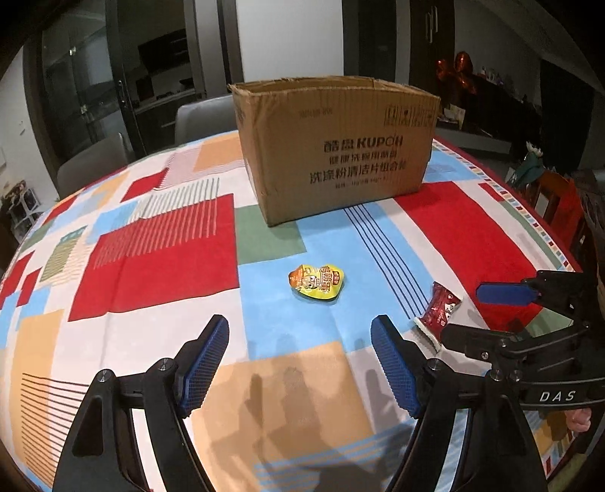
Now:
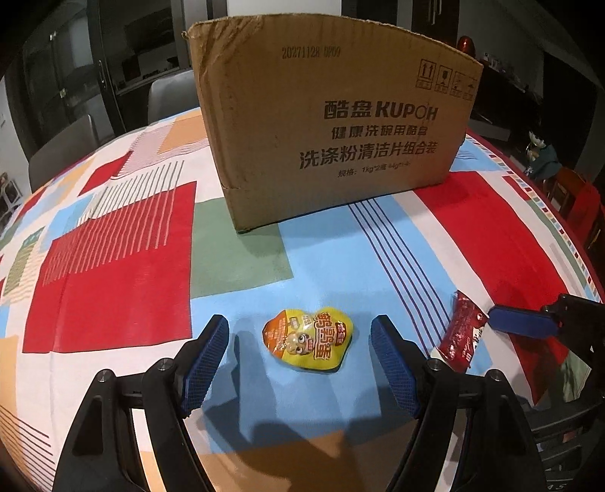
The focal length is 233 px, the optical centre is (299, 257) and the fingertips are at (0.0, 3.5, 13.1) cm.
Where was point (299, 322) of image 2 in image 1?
[311, 270]
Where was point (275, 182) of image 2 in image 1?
[294, 193]
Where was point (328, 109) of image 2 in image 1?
[326, 146]
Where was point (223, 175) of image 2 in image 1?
[263, 190]
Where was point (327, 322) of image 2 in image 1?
[327, 270]
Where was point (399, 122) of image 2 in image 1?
[374, 150]
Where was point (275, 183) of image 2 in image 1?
[294, 193]
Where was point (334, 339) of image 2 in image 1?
[332, 280]
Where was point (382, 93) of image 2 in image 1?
[360, 132]
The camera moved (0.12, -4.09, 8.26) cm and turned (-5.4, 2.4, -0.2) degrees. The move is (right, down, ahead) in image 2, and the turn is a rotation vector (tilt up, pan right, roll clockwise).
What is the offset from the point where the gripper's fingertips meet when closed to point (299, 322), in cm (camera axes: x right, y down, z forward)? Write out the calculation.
Match in image 1: (311, 270)
Lens distortion: small
With the camera's turn undone = (311, 270) rotated by (5.4, -2.4, 0.2) degrees = (301, 248)
Shift in y = 248 − 322 = -74 px
Pixels from centre = 248 − 257 = -9 px
Depth = (focal length × move down − pixels from centre × move ahead) / shift = (233 × (-4.09) − (-9) × 8.26) / (-74) = (-952.97 − (-74.34)) / (-74) = -878.63 / (-74) = 11.9 cm
Right of the camera = (x − centre x) × depth / focal length = (299 − 299) × 11.9 / 233 = 0.0 cm
Down from the camera = (y − centre y) × depth / focal length = (322 − 257) × 11.9 / 233 = 3.3 cm
Offset = (right, down, depth) − fingertips = (0.0, 3.3, 11.9) − (0.0, 3.5, 13.1) = (0.0, -0.2, -1.2) cm
Between the fingers? yes
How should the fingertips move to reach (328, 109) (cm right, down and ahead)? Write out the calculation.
Match in image 1: (326, 146)
Lens distortion: too large to triangulate
Depth by eye ≈ 11.6 cm
Right of the camera ≈ 1.7 cm
Down from the camera ≈ -8.7 cm
Offset = (right, down, depth) − fingertips = (1.7, -8.7, 11.6) − (0.0, 3.5, 13.1) = (1.7, -12.2, -1.5) cm
Between the fingers? no
